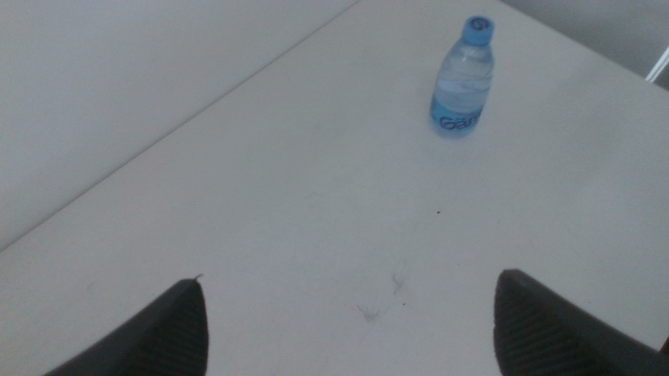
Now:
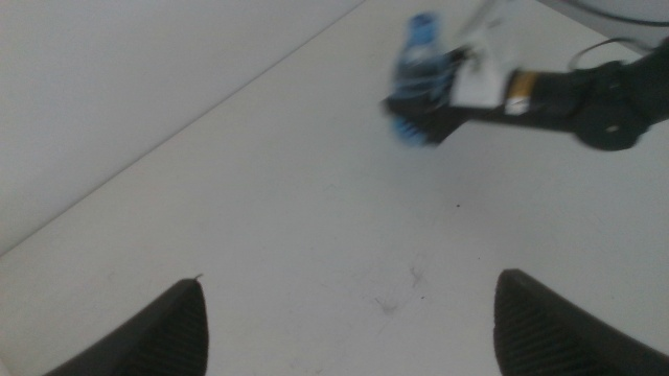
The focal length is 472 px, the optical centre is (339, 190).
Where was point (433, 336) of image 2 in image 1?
[414, 343]
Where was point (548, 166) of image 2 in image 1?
[526, 173]
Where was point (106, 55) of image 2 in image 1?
[85, 64]
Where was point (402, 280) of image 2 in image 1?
[384, 287]
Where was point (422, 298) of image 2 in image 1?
[404, 304]
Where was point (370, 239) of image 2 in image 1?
[352, 246]
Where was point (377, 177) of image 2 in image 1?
[359, 184]
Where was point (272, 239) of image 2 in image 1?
[254, 247]
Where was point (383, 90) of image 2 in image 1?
[365, 98]
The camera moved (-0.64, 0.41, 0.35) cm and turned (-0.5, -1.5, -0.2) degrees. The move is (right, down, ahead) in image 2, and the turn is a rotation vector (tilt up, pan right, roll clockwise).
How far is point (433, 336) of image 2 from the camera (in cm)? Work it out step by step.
Match in image 1: (414, 343)
Lens distortion: small
With the camera's turn undone = (414, 343) rotated by (0.5, 1.5, 0.2) degrees = (426, 339)
Disparity in x = 426 − 433 = -7 px, too small to triangulate
Depth ≈ 49.7 cm
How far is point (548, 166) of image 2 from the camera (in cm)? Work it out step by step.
Match in image 1: (526, 173)
Lens distortion: small
With the camera's turn undone = (526, 173) rotated by (0.5, 1.5, 0.2) degrees = (541, 169)
Disparity in x = 541 − 548 = -7 px, too small to triangulate
Depth ≈ 58.7 cm
